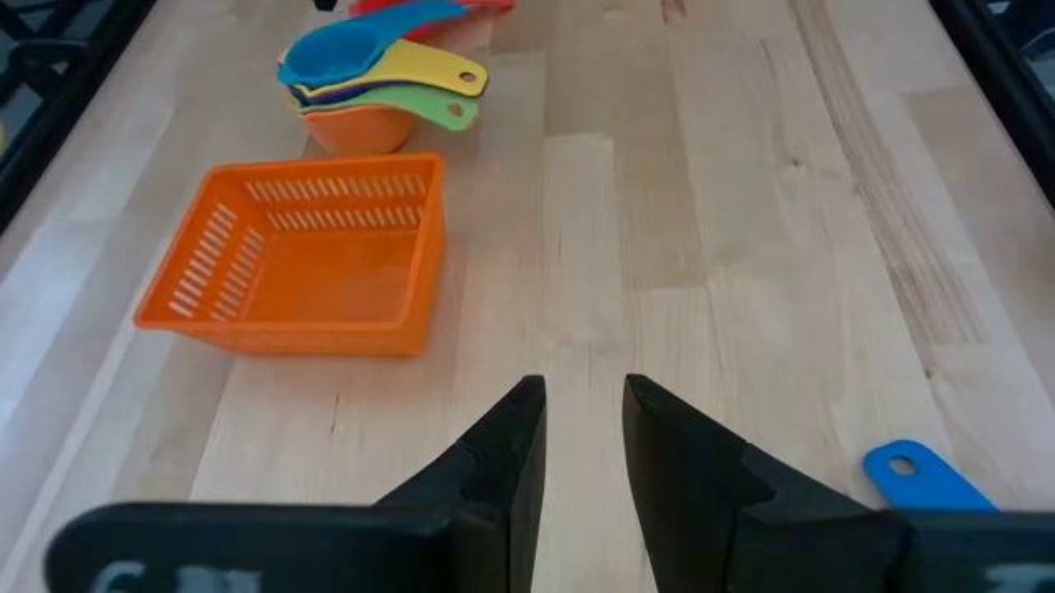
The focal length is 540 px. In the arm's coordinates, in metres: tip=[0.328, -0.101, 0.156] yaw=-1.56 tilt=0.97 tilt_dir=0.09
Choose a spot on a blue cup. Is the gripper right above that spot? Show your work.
Blue cup: pixel (923, 478)
Where the gripper would land: (597, 547)
Error right in the picture ≈ 0.140 m
Error up in the picture ≈ 0.020 m
Picture right, in the arm's axes = (cos(yaw), sin(yaw)) = (cos(-1.56), sin(-1.56)) = (0.011, -1.000)
Picture up, in the arm's axes = (-sin(yaw), cos(yaw)) = (1.000, 0.011)
Move = error right × picture right + error up × picture up = 0.140 × (0.011, -1.000) + 0.020 × (1.000, 0.011) = (0.022, -0.140) m
New position = tip + move = (0.328, -0.101) + (0.022, -0.140) = (0.350, -0.241) m
Length of the move = √(0.022² + (-0.140)²) = 0.142 m
Lined up (within 0.02 m)? 0.142 ≥ 0.02, so no
